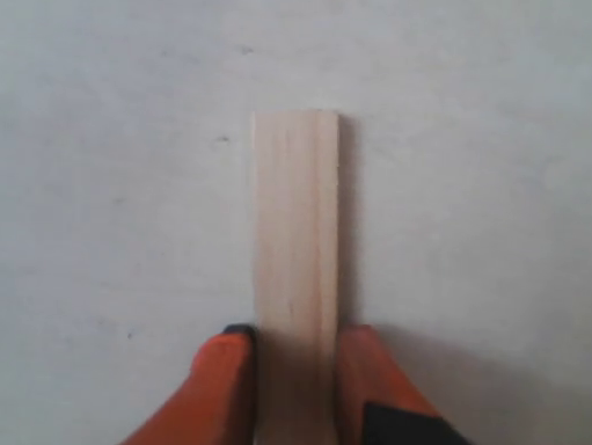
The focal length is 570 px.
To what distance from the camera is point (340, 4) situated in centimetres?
11.1

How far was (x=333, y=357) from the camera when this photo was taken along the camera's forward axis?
0.363 ft

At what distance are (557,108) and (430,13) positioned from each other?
3.3cm

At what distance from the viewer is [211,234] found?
4.56 inches

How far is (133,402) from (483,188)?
8.6cm

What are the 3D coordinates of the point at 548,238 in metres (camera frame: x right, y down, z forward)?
(0.054, 0.003, 0.123)

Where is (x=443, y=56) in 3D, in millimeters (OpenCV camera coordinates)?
(30, -33, 115)

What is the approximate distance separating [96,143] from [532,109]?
8.8 centimetres

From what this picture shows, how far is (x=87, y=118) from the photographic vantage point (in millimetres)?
110

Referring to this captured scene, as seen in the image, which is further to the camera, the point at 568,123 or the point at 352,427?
the point at 568,123

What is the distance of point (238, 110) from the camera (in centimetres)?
11.2

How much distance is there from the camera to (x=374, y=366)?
0.10 m

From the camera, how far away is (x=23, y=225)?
4.41 inches

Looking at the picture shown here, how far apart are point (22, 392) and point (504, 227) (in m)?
0.10

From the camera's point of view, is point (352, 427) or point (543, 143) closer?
point (352, 427)

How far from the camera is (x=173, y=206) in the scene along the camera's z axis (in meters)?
0.11

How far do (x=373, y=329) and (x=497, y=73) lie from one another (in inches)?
2.31

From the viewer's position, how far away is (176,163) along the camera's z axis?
11.3 centimetres

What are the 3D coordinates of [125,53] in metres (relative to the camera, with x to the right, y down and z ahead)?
(-0.032, -0.032, 0.109)

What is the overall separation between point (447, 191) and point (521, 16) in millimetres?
38

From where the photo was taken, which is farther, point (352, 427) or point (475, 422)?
point (475, 422)
